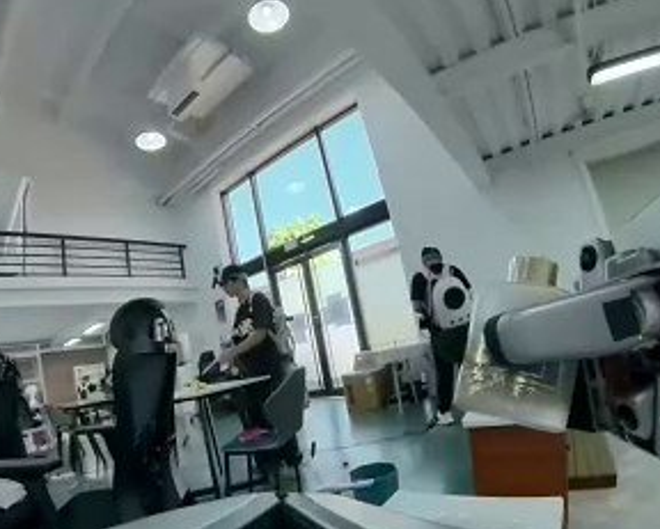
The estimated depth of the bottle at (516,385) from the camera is 16.3 cm.
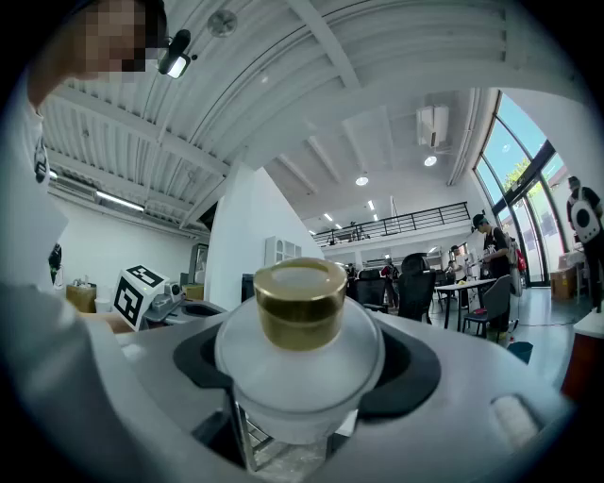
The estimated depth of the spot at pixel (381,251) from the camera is 578.7 cm.
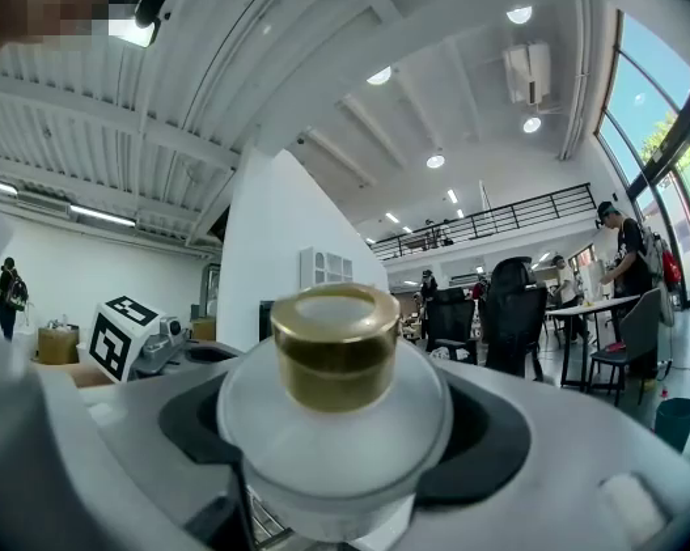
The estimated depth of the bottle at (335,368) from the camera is 6.2 cm.
